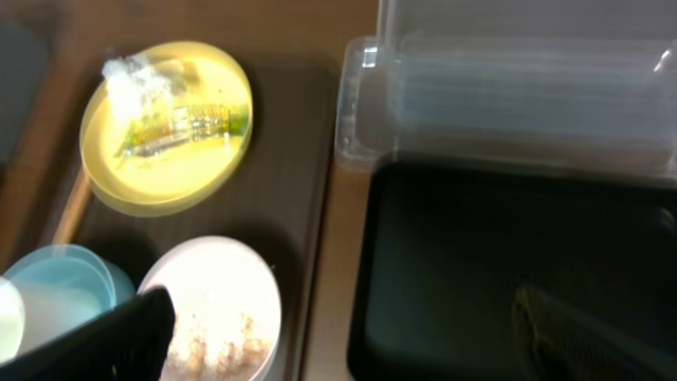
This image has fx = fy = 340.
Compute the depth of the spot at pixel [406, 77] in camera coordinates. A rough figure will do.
about 34 centimeters
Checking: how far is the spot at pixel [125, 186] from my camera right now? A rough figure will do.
about 35 centimeters
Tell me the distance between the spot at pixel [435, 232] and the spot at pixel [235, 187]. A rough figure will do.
about 20 centimeters
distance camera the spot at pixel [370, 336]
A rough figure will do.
about 29 centimeters
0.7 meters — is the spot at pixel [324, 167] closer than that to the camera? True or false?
true
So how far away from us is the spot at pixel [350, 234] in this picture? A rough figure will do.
about 31 centimeters
